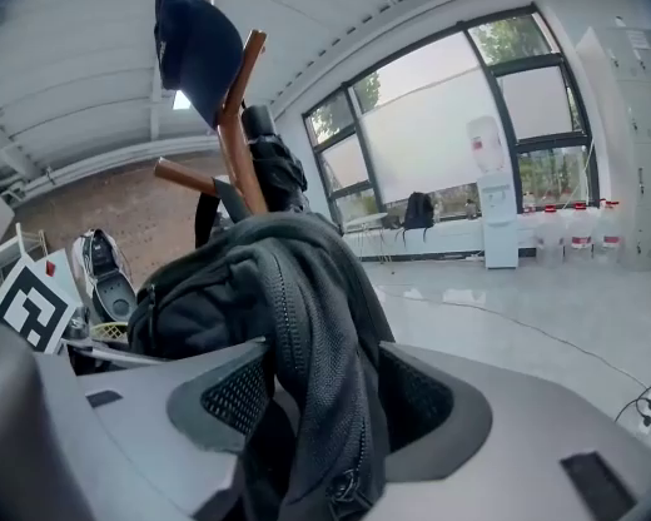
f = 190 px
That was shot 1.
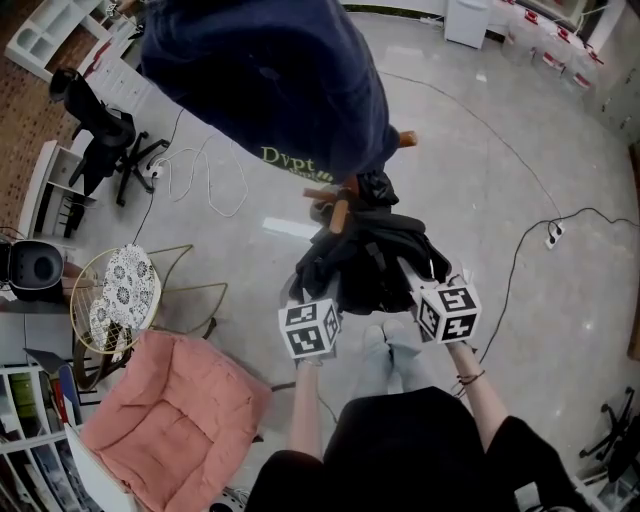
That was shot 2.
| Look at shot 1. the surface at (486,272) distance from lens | 136 centimeters |
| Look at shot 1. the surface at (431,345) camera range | 92 centimeters |
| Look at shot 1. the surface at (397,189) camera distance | 226 centimeters |
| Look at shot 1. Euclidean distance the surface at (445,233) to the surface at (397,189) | 84 centimeters |
